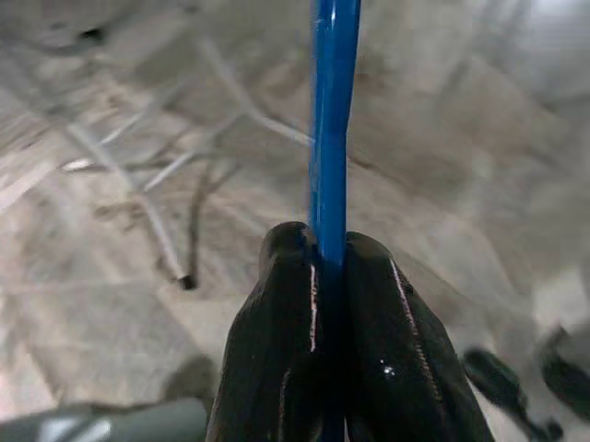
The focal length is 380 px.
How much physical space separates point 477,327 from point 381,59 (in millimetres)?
757

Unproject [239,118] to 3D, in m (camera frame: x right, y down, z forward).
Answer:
(-0.163, -0.285, 1.048)

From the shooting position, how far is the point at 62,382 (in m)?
0.817

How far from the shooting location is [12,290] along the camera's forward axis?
92.9cm

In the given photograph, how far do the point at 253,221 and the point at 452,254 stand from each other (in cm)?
45.7

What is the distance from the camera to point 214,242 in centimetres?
89.4

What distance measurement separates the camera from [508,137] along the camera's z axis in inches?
35.43

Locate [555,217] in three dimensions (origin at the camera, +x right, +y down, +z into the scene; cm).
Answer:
(56.7, -0.4, 81.8)

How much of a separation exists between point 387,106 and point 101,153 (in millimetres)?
693

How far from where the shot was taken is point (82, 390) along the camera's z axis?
2.632 ft

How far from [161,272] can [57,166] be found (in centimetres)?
51.4

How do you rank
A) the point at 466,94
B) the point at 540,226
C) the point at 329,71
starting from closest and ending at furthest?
1. the point at 329,71
2. the point at 540,226
3. the point at 466,94

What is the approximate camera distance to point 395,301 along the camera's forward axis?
0.210 feet

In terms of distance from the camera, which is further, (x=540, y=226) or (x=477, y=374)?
(x=540, y=226)

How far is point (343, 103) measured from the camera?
76mm

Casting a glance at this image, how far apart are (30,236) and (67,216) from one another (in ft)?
0.352

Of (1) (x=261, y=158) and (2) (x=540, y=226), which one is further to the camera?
(1) (x=261, y=158)

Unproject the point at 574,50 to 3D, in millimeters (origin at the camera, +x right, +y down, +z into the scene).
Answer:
(733, -449, 986)

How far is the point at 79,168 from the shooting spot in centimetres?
106.8

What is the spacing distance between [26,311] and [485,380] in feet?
3.353

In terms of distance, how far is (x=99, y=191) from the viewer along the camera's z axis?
1019 mm

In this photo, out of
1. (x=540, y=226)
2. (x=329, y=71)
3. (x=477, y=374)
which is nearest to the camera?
(x=329, y=71)
